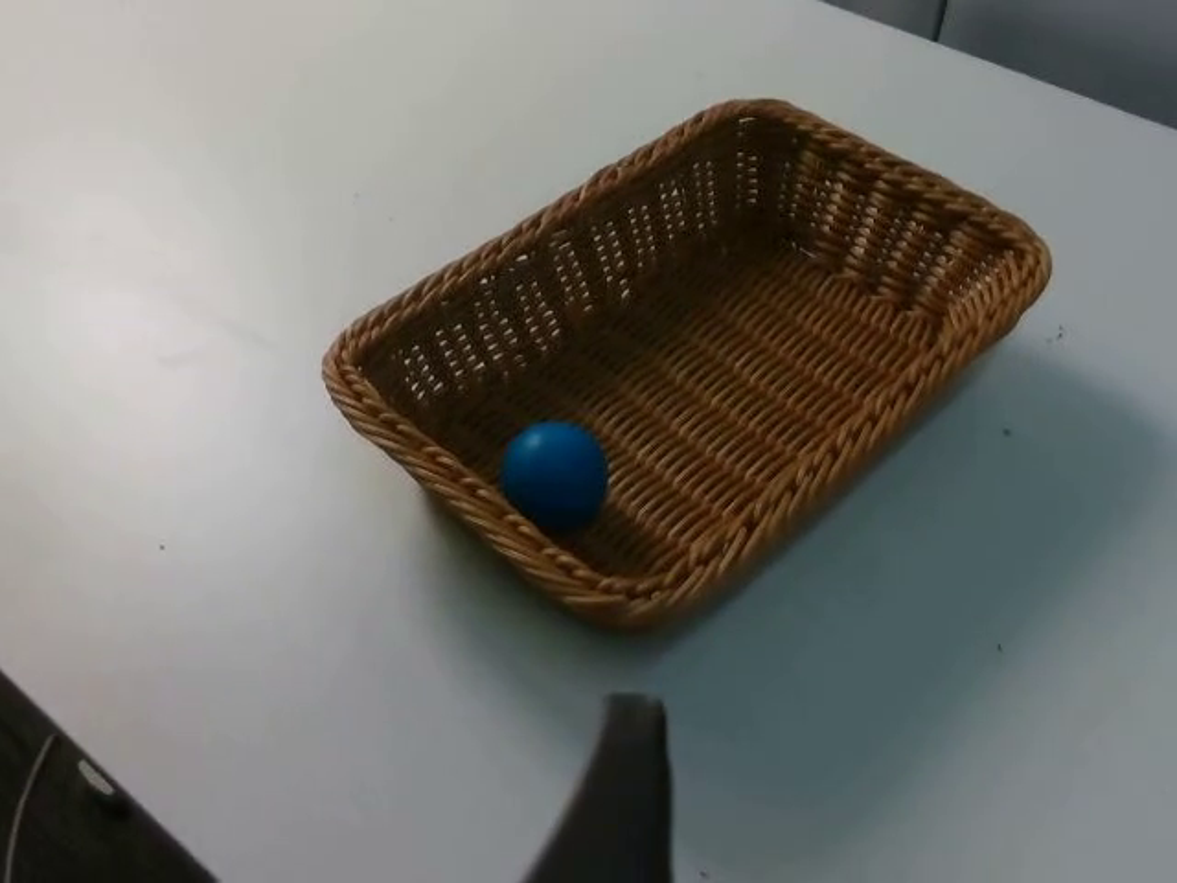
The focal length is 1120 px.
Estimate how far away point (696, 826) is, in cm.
40.2
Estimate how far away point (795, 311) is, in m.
0.568
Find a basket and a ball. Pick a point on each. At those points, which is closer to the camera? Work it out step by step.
Basket: at (462, 276), depth ~ 50.1 cm
Ball: at (554, 471), depth ~ 44.9 cm
Comparison: 44.9 < 50.1
Closer to the camera: ball
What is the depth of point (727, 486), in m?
0.494
